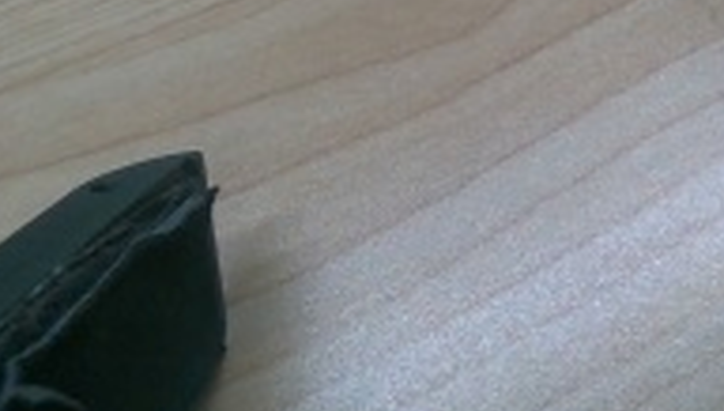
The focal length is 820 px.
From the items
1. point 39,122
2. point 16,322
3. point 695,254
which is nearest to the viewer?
point 16,322

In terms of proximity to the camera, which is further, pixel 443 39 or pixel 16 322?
pixel 443 39

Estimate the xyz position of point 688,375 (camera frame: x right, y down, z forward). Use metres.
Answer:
(0.038, 0.020, 0.091)

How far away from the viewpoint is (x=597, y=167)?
0.337ft

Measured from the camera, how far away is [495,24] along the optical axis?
113 millimetres

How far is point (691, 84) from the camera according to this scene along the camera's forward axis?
0.341ft

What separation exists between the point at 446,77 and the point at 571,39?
1.8 centimetres

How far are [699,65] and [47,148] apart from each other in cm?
8.9

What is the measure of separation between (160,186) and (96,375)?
0.019 metres

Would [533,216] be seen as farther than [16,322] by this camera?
Yes

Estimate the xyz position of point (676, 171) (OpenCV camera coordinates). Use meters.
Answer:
(0.040, -0.004, 0.100)

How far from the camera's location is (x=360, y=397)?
99 millimetres

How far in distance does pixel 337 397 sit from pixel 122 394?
0.030 meters

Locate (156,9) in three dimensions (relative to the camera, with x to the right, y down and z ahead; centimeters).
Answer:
(-2.9, -2.9, 12.6)

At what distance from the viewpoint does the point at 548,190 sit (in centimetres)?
10.3

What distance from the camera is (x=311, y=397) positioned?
10.0 centimetres

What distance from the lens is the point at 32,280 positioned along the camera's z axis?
0.228ft

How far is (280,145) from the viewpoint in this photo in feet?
0.372

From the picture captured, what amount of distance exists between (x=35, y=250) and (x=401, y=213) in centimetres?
4.5

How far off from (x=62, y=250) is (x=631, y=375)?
0.061 meters

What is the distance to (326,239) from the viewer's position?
0.352 ft

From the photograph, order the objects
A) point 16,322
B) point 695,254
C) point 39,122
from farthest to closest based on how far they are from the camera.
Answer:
point 39,122 > point 695,254 > point 16,322
